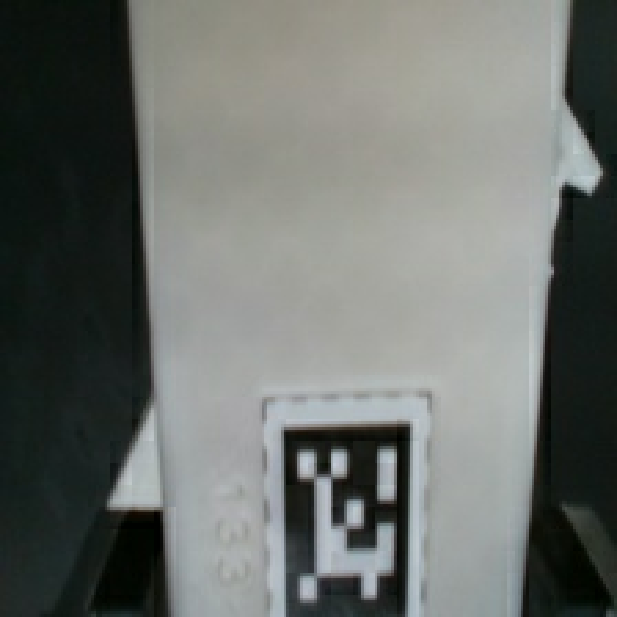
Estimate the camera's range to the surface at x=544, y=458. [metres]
About 0.254 metres.
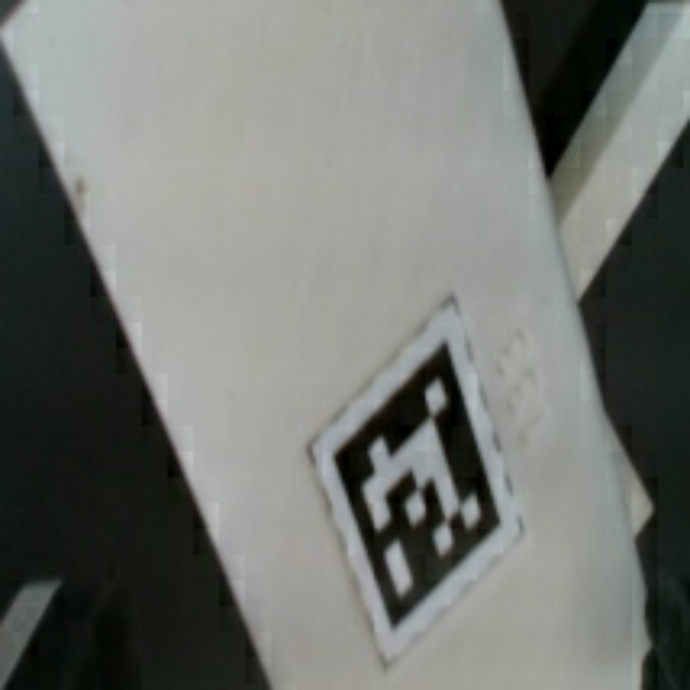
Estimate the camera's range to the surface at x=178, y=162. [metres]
About 0.069 metres.
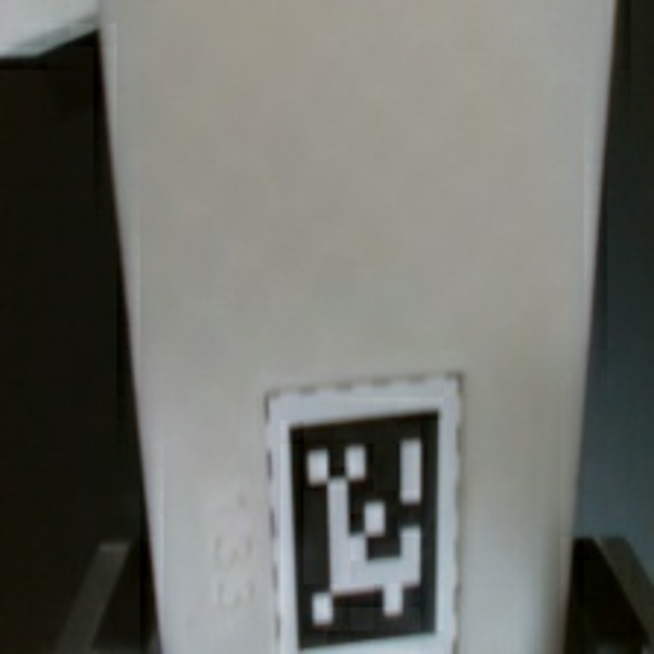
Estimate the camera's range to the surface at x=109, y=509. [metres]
About 0.250 metres.
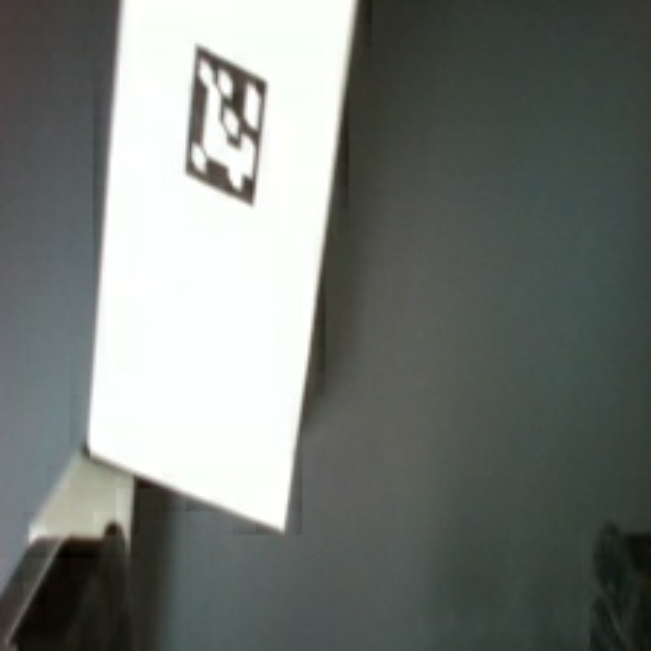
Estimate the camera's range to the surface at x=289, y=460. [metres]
About 0.140 metres.
